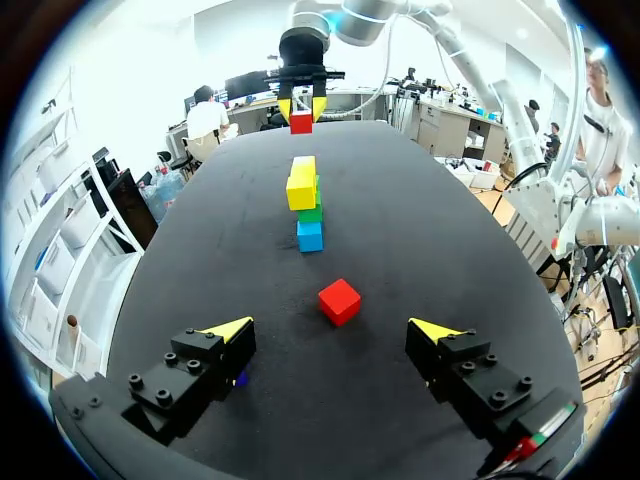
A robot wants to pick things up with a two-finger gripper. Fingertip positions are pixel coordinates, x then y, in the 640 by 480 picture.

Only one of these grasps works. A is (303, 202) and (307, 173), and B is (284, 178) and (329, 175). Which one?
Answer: B

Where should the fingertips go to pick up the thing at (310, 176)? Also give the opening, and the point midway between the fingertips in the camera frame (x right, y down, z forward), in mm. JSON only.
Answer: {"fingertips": [[283, 193], [327, 187]], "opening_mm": 60, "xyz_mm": [-32, -73, 275]}

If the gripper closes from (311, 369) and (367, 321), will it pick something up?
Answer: No

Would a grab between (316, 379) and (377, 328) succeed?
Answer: No

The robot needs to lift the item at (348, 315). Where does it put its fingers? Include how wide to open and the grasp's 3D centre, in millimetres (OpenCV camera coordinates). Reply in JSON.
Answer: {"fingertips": [[311, 326], [367, 291]], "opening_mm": 71, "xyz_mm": [12, 66, 210]}

